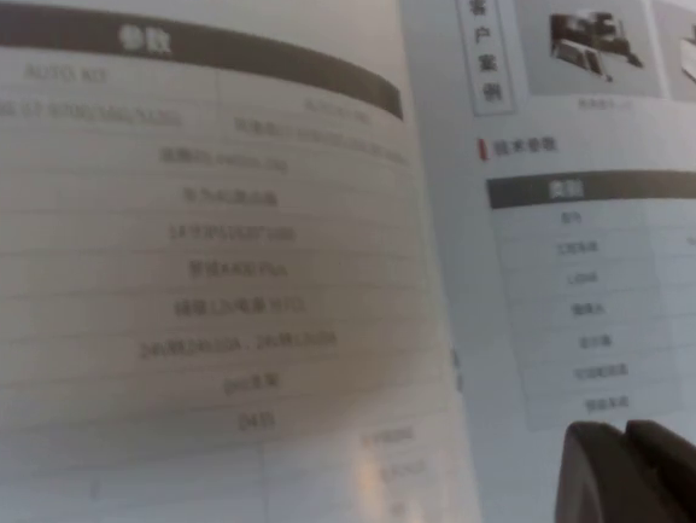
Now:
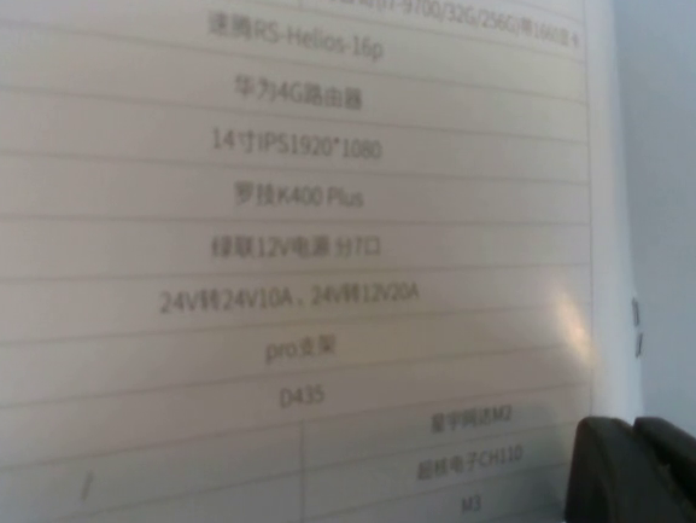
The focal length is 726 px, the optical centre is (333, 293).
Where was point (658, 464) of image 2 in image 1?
on the gripper
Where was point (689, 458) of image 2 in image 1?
on the gripper
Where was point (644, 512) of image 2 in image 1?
on the gripper
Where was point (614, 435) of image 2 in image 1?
on the gripper
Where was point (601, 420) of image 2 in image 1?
on the gripper
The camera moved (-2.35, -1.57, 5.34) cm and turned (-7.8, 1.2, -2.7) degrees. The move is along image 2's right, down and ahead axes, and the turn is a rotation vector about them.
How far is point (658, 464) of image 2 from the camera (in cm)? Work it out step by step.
In image 1: it moves with the camera, so can't triangulate
Estimated depth: about 9.4 cm
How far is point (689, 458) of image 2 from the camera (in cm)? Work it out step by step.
In image 1: it moves with the camera, so can't triangulate
Estimated depth: about 9.5 cm
